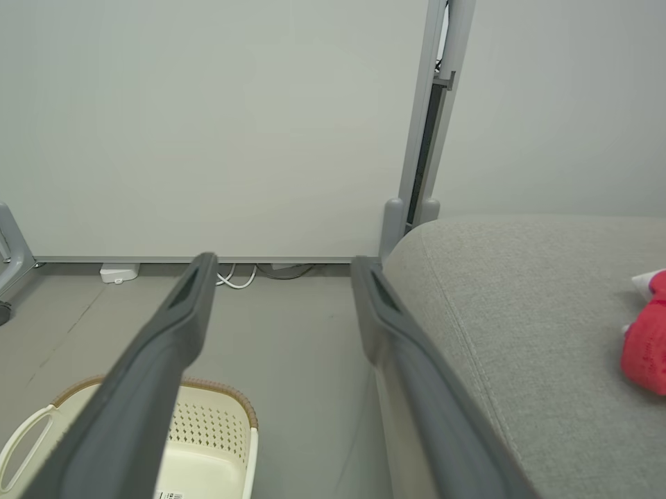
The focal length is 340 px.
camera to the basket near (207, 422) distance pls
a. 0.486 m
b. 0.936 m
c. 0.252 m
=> a.
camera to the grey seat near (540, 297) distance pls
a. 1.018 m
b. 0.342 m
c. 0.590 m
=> b.
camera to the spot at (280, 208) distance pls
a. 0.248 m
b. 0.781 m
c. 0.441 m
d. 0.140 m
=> b.
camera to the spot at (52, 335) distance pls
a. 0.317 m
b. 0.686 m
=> b.
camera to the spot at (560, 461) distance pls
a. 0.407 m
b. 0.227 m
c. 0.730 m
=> b.
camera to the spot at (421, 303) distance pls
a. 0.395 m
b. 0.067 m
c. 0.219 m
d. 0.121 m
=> a.
